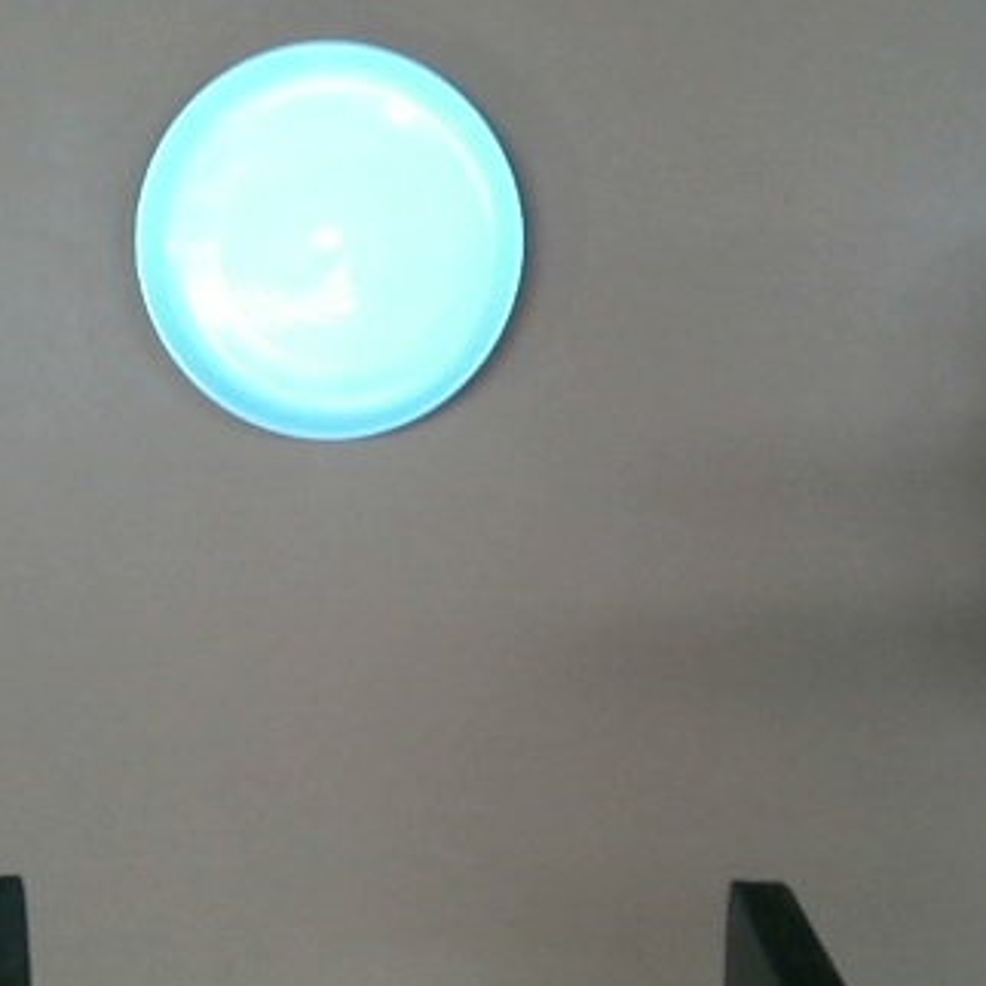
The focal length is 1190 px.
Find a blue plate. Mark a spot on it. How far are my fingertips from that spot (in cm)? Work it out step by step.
Where the fingertips would meet: pixel (376, 949), depth: about 16.4 cm
Blue plate: pixel (335, 243), depth: about 57.7 cm
Ahead = object depth - fingertip depth = 57.7 - 16.4 = 41.3 cm
Right of the fingertips: about -4.6 cm
Down from the fingertips: about -18.7 cm
Straight-line distance = sqrt(ahead^2 + right^2 + down^2) = sqrt(41.3^2 + (-4.6)^2 + (-18.7)^2) = 45.6 cm
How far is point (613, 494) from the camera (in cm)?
59.1
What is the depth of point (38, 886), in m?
0.625
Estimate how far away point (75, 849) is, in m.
0.622
